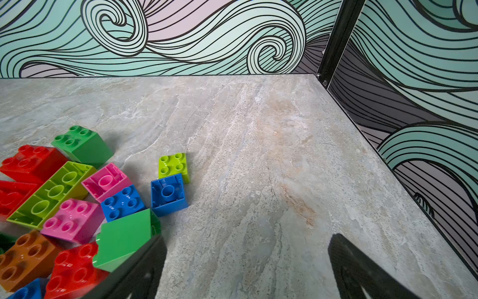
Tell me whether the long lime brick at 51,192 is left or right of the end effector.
Left.

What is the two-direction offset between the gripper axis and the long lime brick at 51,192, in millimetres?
Left by 202 mm, down by 29 mm.

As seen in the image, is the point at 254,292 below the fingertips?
Yes.

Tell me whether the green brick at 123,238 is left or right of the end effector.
Left.

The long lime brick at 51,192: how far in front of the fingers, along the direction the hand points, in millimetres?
73 mm.

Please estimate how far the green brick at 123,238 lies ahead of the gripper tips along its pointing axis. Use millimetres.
30 mm.

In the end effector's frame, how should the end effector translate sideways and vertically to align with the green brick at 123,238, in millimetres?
Left by 101 mm, down by 38 mm.

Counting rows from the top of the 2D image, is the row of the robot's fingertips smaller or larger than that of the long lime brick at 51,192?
Larger.

